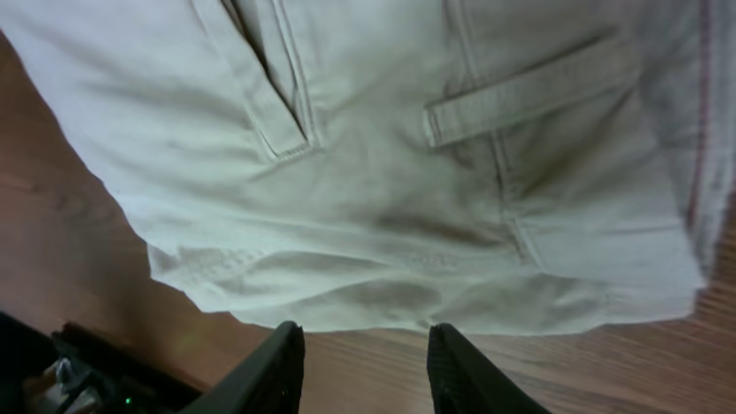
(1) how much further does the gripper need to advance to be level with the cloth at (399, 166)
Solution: 9.3 cm
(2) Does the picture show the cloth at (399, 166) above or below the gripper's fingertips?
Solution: above
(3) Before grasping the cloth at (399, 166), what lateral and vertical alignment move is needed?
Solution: right: 1.6 cm, up: 1.6 cm
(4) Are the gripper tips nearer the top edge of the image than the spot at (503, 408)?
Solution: yes
